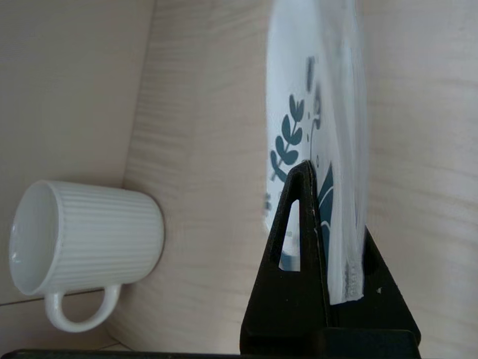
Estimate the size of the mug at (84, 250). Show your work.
Physical size ≈ 12.5 cm
Opposite edges: (75, 332), (93, 185)
Size in pixels = √((93 − 75)² + (332 − 185)²) = 148 px
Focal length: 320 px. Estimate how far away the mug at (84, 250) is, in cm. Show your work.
Distance = focal length × physical size / size in pixels = 320 × 12.5 / 148 = 27.0 cm
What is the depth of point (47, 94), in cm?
30.5
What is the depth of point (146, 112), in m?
0.363
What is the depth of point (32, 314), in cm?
31.2
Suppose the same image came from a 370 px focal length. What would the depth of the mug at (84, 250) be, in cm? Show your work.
Distance = focal length × physical size / size in pixels = 370 × 12.5 / 148 = 31.2 cm
